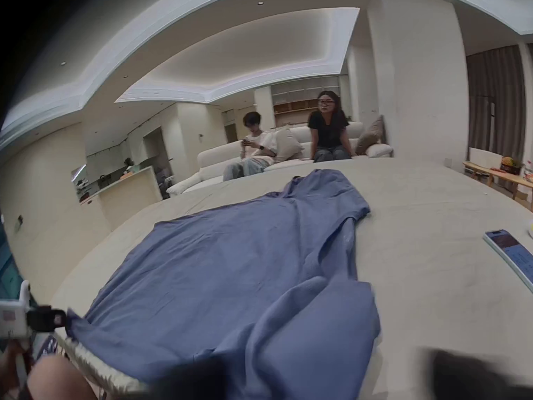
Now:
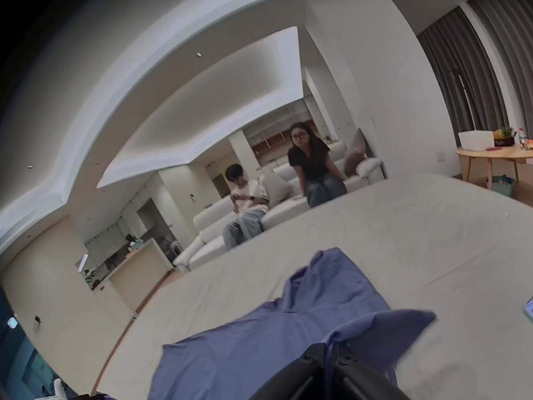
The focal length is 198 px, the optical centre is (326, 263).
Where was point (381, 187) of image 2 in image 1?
[385, 160]
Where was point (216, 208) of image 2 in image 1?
[224, 148]
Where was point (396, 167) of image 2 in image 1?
[403, 154]
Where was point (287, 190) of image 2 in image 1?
[297, 150]
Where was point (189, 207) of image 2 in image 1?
[194, 146]
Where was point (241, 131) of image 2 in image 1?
[269, 87]
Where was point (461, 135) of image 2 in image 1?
[472, 150]
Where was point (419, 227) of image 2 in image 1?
[409, 181]
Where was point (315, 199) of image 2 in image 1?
[322, 159]
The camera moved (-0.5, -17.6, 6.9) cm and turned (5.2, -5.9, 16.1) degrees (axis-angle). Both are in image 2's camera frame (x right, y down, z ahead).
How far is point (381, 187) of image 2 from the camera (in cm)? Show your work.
Same point in image 1: (385, 160)
Lens distortion: too large to triangulate
Depth by eye: about 85.4 cm
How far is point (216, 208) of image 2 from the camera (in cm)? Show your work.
Same point in image 1: (224, 148)
Lens distortion: too large to triangulate
Depth by eye: about 237.7 cm
